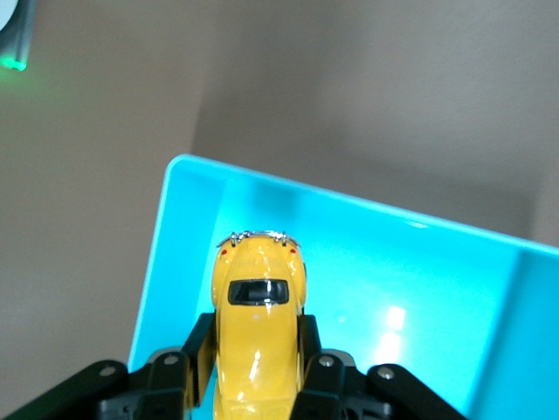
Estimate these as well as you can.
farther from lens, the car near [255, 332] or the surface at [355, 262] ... surface at [355, 262]
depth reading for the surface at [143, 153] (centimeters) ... 36.9
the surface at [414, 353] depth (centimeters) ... 32.8
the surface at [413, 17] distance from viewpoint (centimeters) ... 30.9
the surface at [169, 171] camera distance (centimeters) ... 25.6
